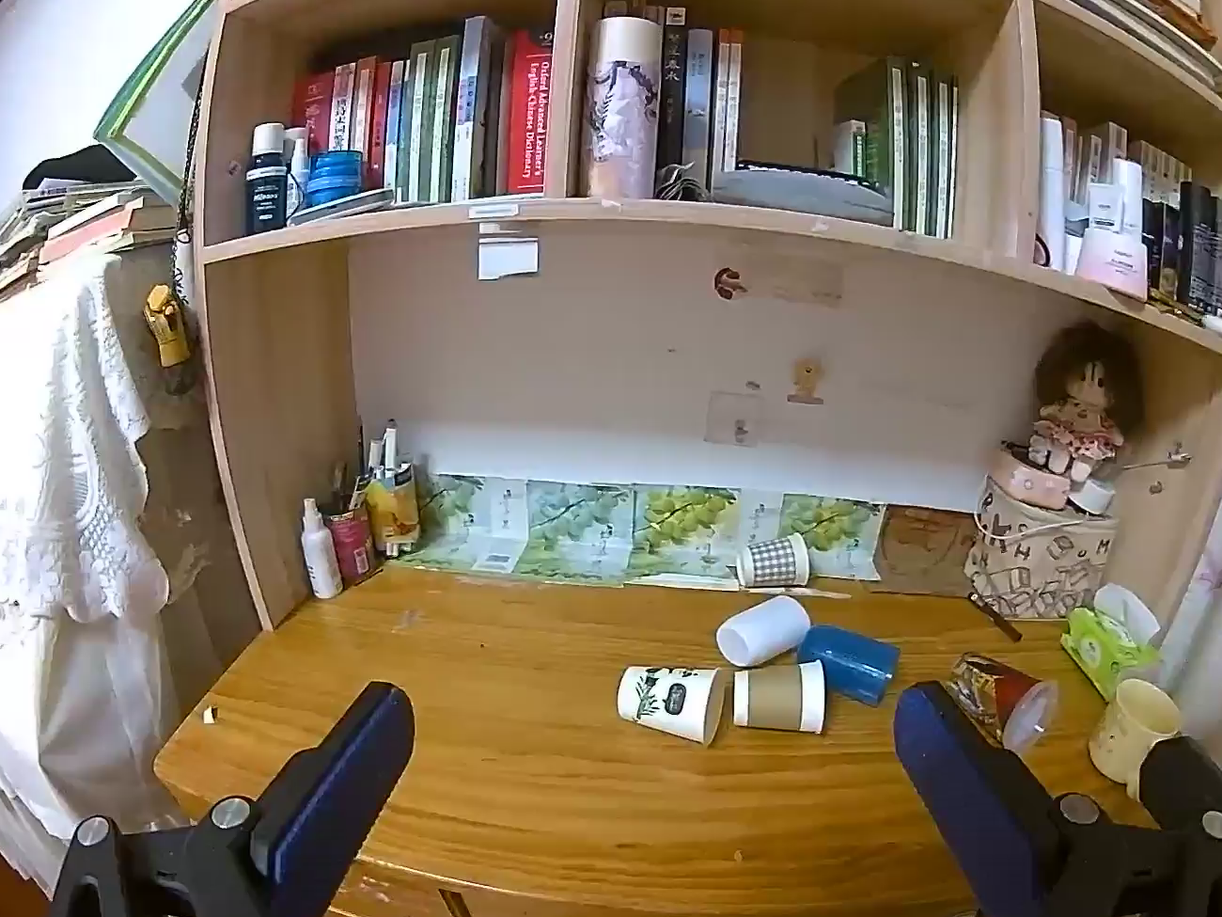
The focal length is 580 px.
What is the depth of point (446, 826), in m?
0.396
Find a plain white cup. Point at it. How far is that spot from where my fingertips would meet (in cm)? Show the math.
Where the fingertips would meet: pixel (646, 671), depth ≈ 13.1 cm
Plain white cup: pixel (769, 628), depth ≈ 59.2 cm
Ahead = object depth - fingertip depth = 59.2 - 13.1 = 46.1 cm
Right of the fingertips ≈ 12.8 cm
Down from the fingertips ≈ 7.8 cm
Total distance = √(ahead² + right² + down²) = √(46.1² + 12.8² + 7.8²) = 48.5 cm
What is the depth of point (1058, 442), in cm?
62.9
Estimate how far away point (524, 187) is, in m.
0.492
